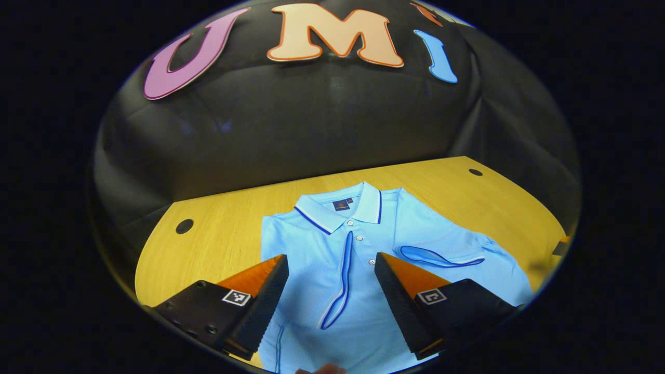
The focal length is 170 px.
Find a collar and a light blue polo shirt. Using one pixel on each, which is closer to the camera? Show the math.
Collar: at (322, 217), depth ≈ 27.1 cm
Light blue polo shirt: at (333, 244), depth ≈ 22.2 cm
Compare the depths: 22.2 < 27.1
Closer to the camera: light blue polo shirt
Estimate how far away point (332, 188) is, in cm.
36.8
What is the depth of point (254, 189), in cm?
37.8
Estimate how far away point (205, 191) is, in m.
0.348
